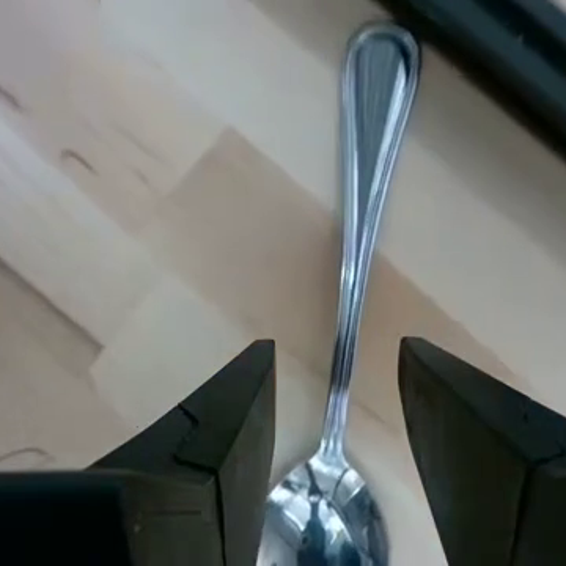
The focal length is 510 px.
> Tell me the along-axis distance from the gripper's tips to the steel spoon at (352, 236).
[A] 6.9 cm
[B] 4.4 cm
B
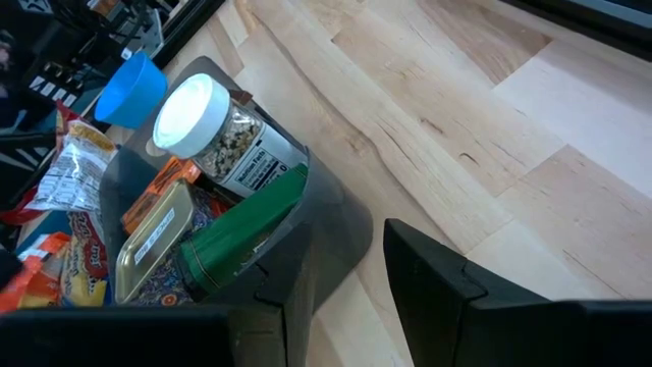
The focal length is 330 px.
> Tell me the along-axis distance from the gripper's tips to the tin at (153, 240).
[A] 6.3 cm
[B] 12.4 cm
A
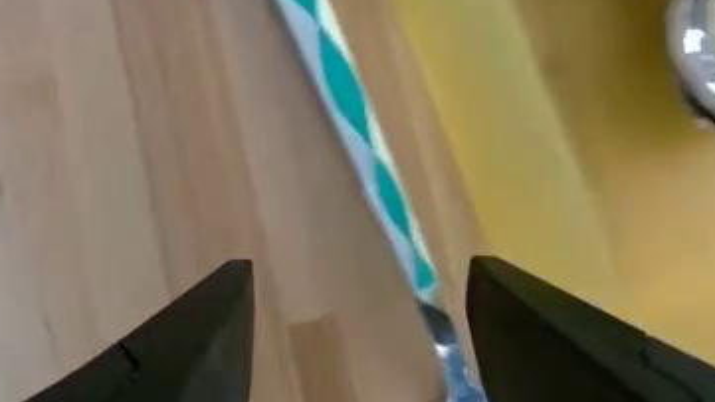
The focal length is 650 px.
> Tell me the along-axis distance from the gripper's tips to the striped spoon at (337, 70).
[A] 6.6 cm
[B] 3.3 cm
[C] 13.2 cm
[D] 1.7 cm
A
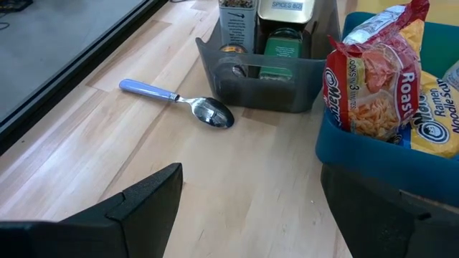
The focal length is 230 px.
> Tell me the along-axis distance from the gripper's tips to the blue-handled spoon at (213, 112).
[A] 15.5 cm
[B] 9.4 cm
A
